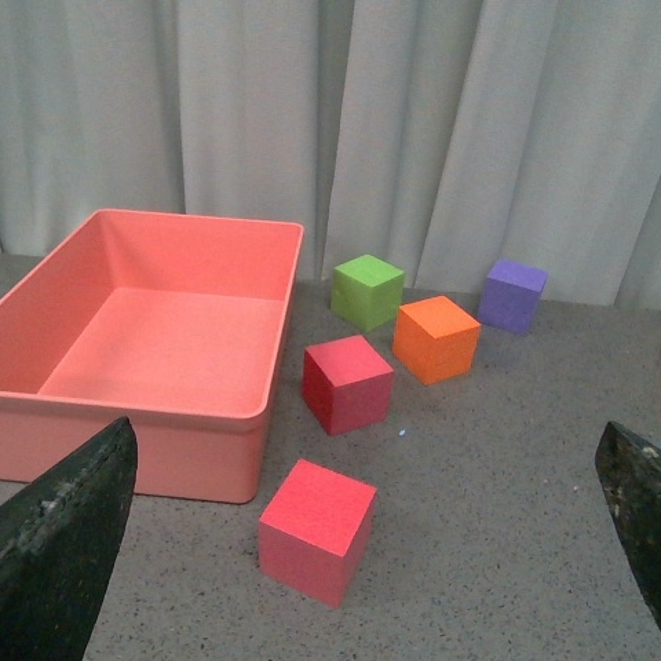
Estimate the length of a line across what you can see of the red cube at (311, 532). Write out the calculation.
Physical size: about 8.0 cm
Edges: (290, 585), (337, 472)
Apparent size = sqrt((337 - 290)^2 + (585 - 472)^2) = 122 px
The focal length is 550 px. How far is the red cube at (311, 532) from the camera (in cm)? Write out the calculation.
Depth = focal length * physical size / apparent size = 550 * 8.0 / 122 = 36.1 cm
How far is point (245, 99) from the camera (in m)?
0.625
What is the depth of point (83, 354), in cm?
56.7
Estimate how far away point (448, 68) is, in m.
0.607
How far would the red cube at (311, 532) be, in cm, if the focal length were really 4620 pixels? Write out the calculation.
Depth = focal length * physical size / apparent size = 4620 * 8.0 / 122 = 303.0 cm
